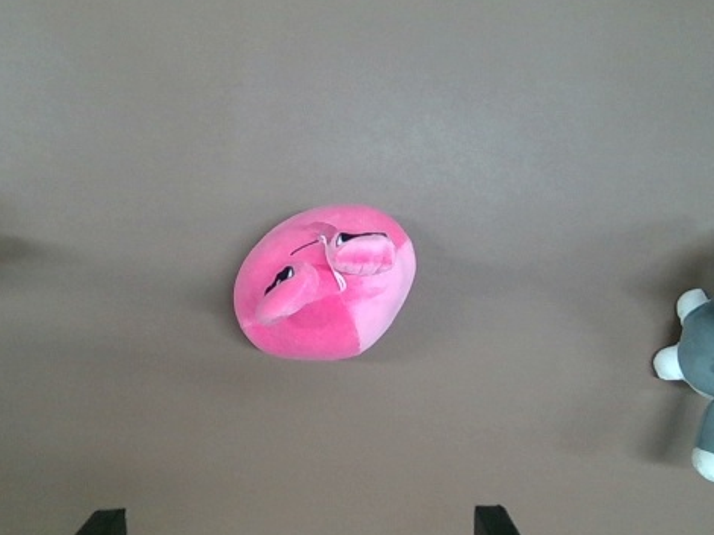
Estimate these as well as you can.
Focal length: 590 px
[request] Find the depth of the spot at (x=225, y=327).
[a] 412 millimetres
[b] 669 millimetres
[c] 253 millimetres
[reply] b
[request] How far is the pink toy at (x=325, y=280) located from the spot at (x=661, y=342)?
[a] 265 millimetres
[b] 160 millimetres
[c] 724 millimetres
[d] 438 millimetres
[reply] d
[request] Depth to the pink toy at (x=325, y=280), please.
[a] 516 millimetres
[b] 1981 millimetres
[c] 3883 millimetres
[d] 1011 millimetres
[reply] a
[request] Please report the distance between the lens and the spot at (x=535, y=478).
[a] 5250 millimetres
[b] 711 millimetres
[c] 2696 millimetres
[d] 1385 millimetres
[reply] b
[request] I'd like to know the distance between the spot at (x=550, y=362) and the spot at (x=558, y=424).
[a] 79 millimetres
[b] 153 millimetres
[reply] a
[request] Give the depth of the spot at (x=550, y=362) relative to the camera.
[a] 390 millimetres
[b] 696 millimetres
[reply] b
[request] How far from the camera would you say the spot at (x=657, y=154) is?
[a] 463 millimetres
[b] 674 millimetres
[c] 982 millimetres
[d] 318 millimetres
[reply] b
